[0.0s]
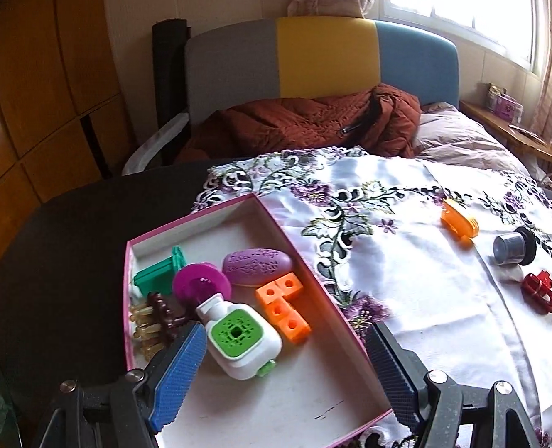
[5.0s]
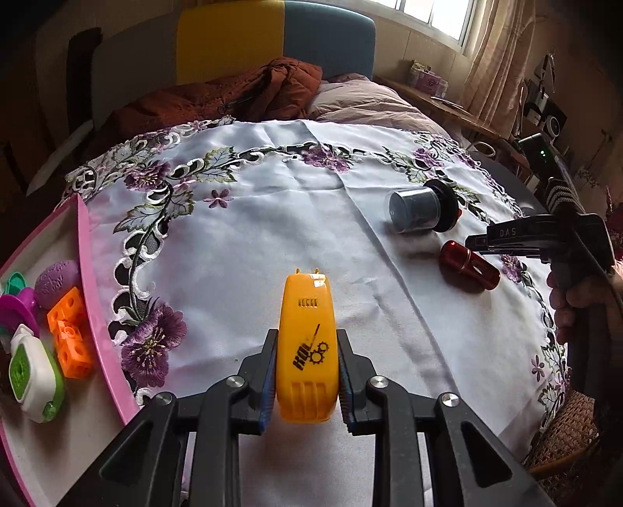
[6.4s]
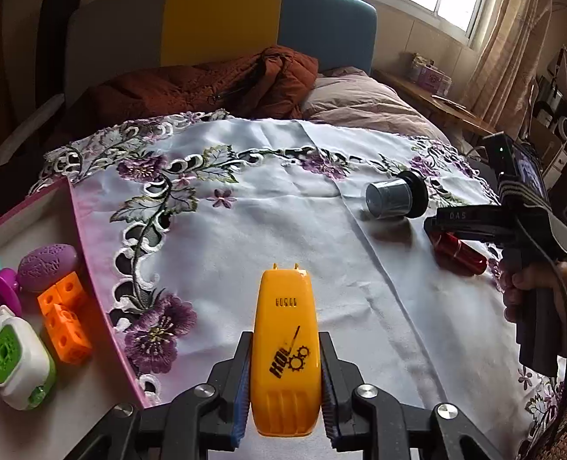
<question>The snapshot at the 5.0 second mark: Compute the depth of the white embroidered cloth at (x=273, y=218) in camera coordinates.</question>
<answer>Around 20.7 cm.</answer>
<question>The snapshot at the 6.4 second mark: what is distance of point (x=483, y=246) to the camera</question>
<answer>Around 30.8 cm.</answer>
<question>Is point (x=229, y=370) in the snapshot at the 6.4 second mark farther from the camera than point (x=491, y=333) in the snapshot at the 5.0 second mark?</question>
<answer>No.</answer>
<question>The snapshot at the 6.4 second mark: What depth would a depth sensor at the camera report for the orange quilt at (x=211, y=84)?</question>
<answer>Around 58.5 cm.</answer>
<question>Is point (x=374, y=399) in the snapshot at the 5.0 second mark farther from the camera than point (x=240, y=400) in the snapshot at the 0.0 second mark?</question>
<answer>No.</answer>
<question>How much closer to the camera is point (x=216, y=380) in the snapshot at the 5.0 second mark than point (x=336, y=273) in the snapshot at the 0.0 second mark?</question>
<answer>14.3 cm.</answer>
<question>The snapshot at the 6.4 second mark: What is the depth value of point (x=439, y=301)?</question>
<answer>Around 22.4 cm.</answer>
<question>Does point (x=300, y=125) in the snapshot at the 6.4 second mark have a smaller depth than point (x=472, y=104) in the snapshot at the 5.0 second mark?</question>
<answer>Yes.</answer>
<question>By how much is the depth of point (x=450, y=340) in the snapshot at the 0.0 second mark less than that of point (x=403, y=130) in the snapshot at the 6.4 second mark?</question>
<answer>38.7 cm.</answer>
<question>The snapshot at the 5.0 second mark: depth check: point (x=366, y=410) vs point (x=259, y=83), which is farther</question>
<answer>Point (x=259, y=83).</answer>
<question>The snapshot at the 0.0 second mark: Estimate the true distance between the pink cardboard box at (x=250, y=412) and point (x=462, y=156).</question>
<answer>Around 72.5 cm.</answer>
